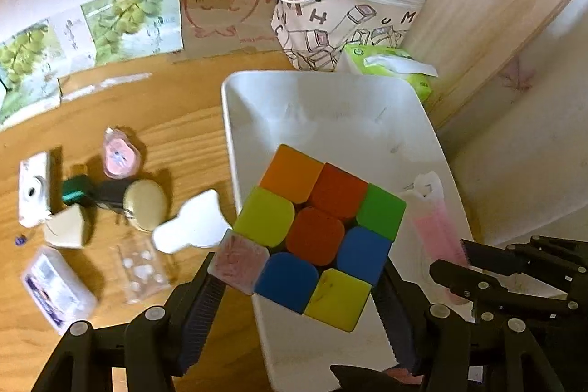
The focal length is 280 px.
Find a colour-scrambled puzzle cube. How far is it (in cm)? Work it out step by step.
Pixel: (317, 240)
Opposite edges: (243, 207), (381, 273)
Size in the image = sqrt((381 - 243)**2 + (273 - 207)**2) = 153 px
Actual size ~ 5.4 cm
Distance from the camera = focal length * actual size / size in the image = 280 * 5.4 / 153 = 9.9 cm
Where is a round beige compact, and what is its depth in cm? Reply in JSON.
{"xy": [145, 205], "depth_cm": 25.1}
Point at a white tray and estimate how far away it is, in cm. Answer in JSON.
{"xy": [325, 113], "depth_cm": 37.4}
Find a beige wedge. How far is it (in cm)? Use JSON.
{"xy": [65, 229], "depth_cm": 22.6}
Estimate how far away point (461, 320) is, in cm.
6.5
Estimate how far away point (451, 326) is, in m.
0.06
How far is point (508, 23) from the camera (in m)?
0.23
